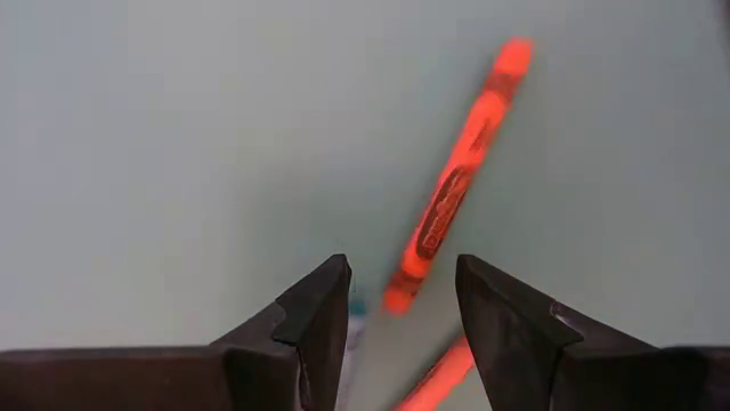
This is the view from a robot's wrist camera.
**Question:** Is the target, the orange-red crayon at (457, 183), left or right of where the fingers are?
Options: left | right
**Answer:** right

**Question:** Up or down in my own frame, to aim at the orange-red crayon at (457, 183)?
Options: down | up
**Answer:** up

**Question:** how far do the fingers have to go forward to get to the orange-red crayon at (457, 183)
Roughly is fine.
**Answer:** 8 millimeters.

